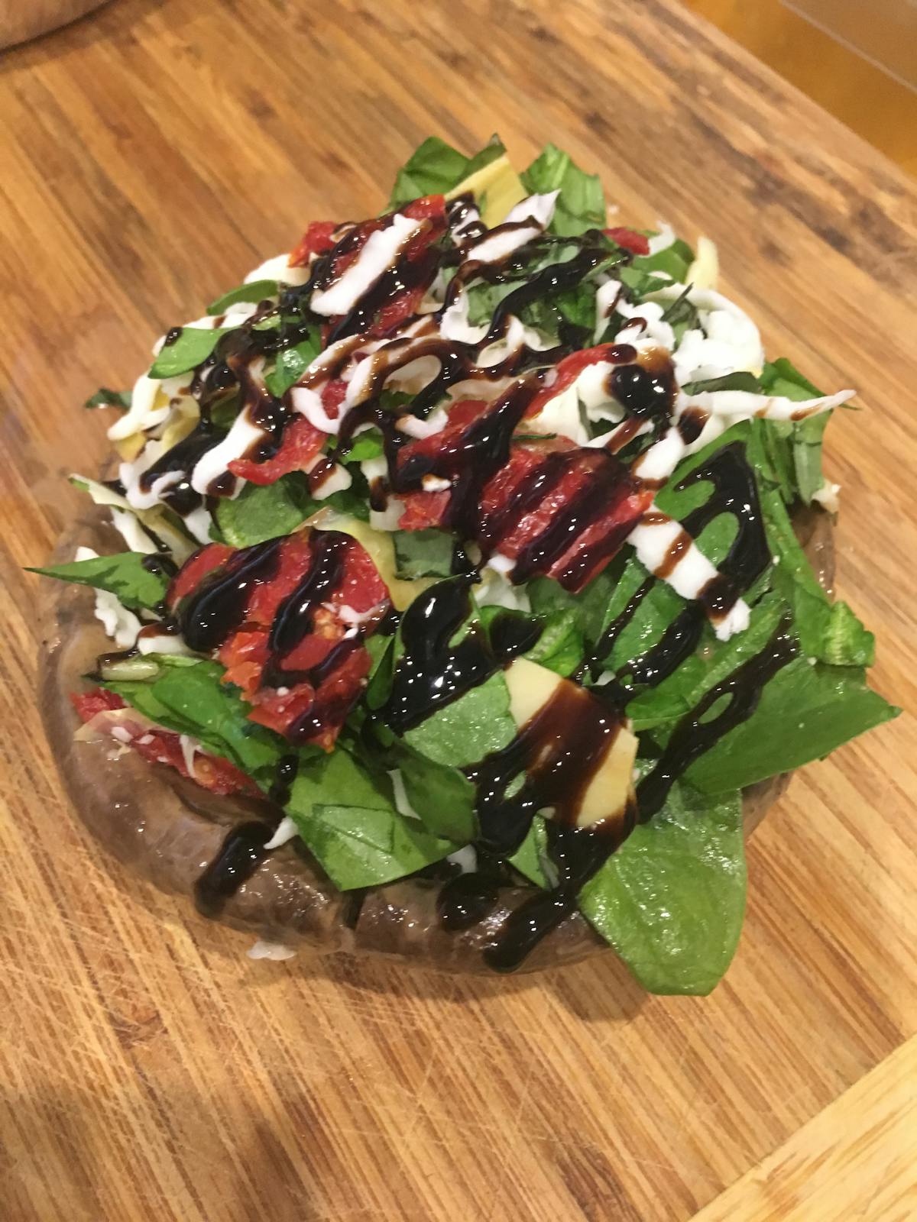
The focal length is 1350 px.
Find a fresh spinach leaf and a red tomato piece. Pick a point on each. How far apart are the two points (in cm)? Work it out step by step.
Fresh spinach leaf: pixel (675, 895), depth ≈ 17.6 cm
Red tomato piece: pixel (168, 747), depth ≈ 19.1 cm
Offset across the image ≈ 7.1 cm
Depth offset = 19.1 − 17.6 = 1.5 cm
Distance = √(offset across the image² + depth offset²) = √(7.1² + 1.5²) = 7.3 cm
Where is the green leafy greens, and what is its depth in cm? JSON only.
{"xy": [115, 578], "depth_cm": 19.4}
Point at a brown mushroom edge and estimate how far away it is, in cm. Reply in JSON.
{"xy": [290, 877], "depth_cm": 18.1}
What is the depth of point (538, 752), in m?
0.170
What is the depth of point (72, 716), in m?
0.195
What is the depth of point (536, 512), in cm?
17.7
